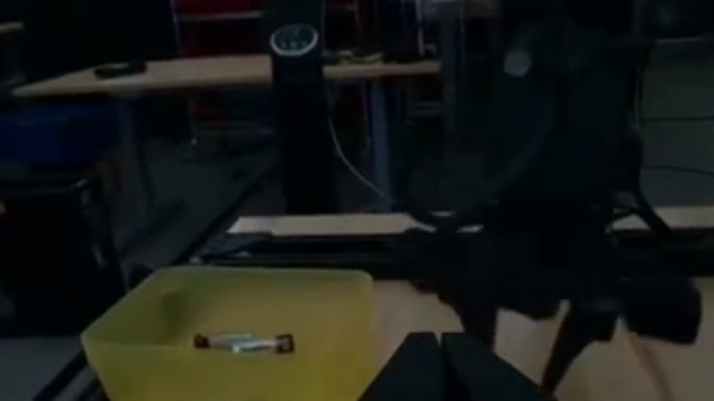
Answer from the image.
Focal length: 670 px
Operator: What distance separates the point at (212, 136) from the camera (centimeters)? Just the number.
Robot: 396.9
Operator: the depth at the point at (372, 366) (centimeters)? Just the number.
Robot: 51.1
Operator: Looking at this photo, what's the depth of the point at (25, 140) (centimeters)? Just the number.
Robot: 320.8
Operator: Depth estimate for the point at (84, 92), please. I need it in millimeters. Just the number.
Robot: 3067
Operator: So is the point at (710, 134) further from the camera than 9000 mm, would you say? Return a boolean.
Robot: False
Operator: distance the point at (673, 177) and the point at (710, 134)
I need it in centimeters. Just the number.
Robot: 79.1
